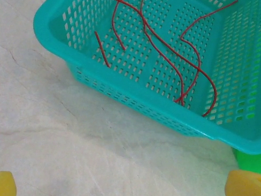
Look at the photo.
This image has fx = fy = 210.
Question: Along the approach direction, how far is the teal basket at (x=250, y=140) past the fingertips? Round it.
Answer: Approximately 10 cm.

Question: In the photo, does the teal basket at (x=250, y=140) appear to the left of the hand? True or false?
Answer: False.

